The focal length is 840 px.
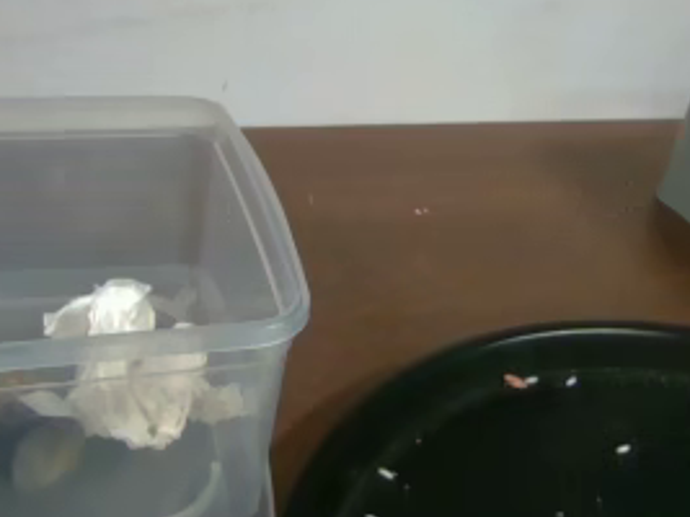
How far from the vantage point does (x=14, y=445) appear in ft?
0.793

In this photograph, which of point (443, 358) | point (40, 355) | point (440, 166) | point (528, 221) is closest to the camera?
point (40, 355)

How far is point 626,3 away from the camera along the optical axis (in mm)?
691

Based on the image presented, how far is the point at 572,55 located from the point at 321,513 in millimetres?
509

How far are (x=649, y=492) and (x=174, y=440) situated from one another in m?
0.205

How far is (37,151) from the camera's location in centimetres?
37.9

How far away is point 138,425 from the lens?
25.1cm

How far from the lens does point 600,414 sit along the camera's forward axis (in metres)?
0.389

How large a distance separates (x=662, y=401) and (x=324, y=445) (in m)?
0.175

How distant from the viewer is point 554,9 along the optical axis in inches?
26.52

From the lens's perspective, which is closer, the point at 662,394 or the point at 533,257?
the point at 662,394

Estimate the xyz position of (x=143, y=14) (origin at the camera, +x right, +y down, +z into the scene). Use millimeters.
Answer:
(-141, -171, 577)

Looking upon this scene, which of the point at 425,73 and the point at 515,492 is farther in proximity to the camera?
the point at 425,73

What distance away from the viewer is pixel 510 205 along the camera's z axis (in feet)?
1.895

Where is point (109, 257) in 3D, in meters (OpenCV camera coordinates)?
(-0.120, -0.001, 0.423)

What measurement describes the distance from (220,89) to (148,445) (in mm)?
410

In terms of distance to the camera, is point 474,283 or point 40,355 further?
point 474,283

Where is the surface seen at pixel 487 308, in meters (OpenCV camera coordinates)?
(0.078, 0.028, 0.467)

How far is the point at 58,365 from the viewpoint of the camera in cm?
22.7

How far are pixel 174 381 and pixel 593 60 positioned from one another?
1.869 ft

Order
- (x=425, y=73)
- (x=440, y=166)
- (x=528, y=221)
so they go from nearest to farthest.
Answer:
(x=528, y=221)
(x=440, y=166)
(x=425, y=73)

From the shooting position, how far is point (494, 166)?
630 mm

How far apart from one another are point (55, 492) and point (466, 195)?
38.8 cm
